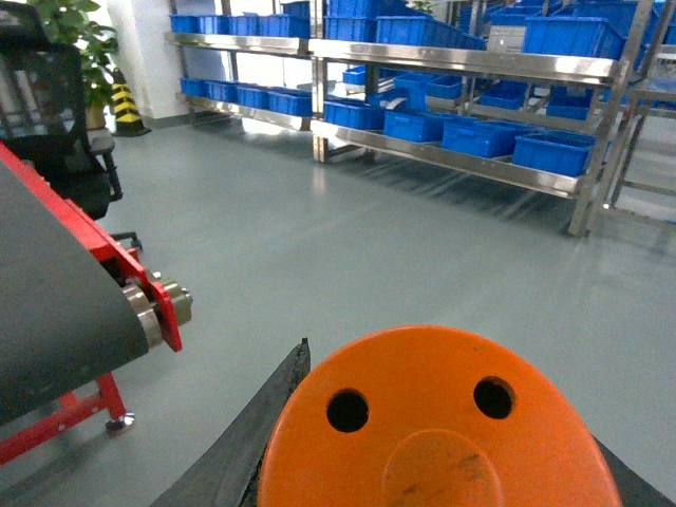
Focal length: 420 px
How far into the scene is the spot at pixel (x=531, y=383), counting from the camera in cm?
6.9 cm
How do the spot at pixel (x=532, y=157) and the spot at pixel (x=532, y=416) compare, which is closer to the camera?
The spot at pixel (x=532, y=416)
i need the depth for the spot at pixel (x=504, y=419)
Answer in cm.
7.0 cm
